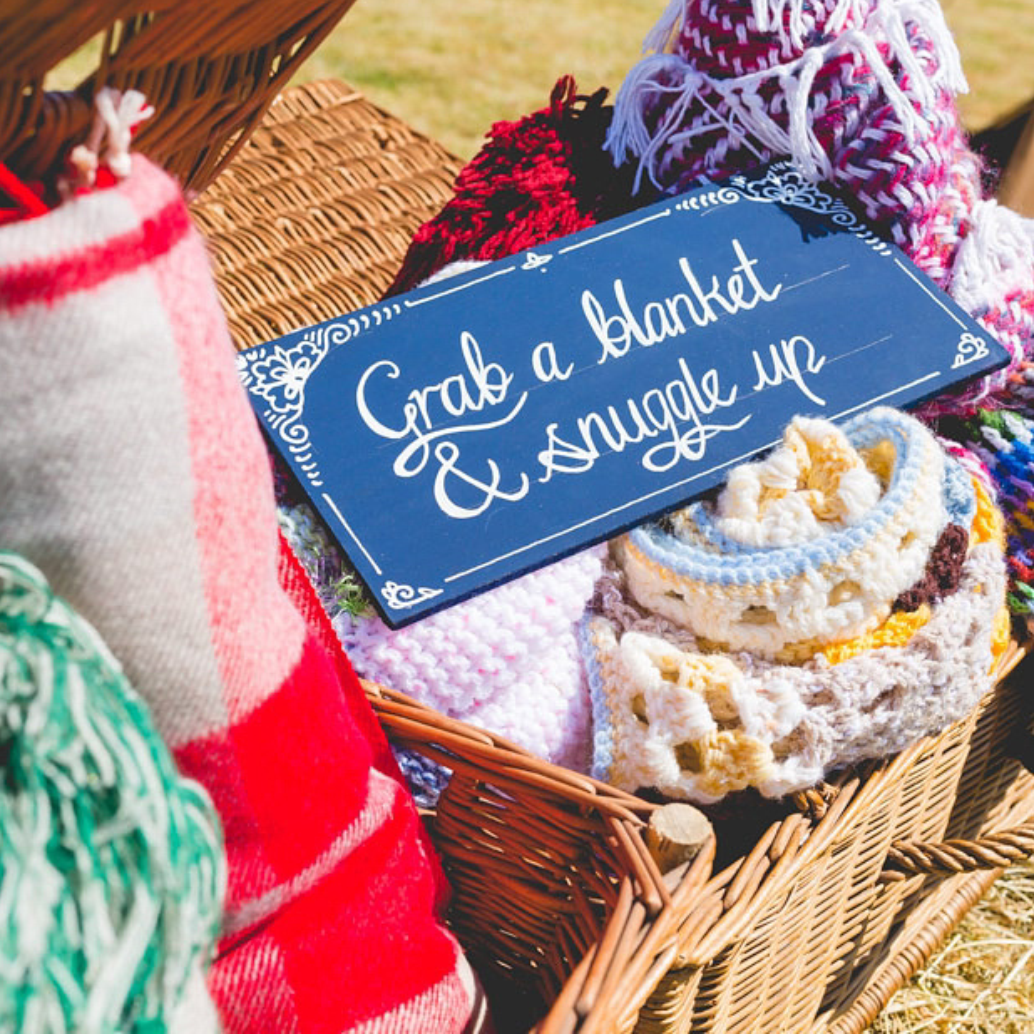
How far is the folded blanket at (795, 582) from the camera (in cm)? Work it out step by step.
Opposite edges: (582, 627), (1008, 627)
Physical span ~ 23.7 cm
Span in pixels = 1008 - 582 = 426 px
Focal length ~ 1180 px
Distance = focal length * physical span / span in pixels = 1180 * 23.7 / 426 = 65.6 cm
